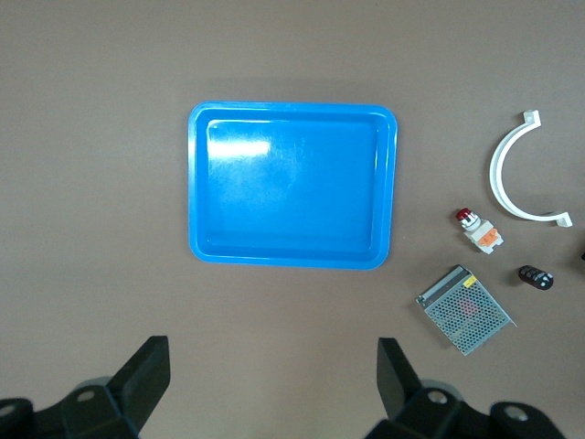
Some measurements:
Input: Looking at this photo, what's the depth of the blue tray near (292, 183)? I need it in centimeters. Digits only.
Output: 60.3
